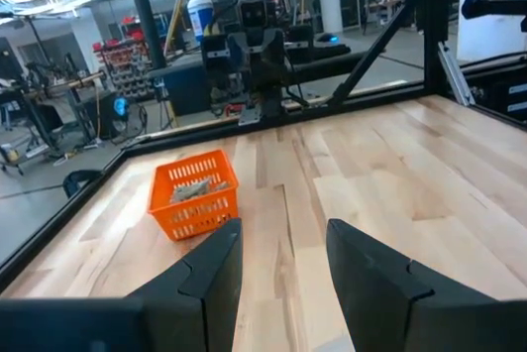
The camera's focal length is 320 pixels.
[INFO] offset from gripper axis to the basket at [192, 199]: 3.4 inches left; 3.9 inches down
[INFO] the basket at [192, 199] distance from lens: 15.0 inches
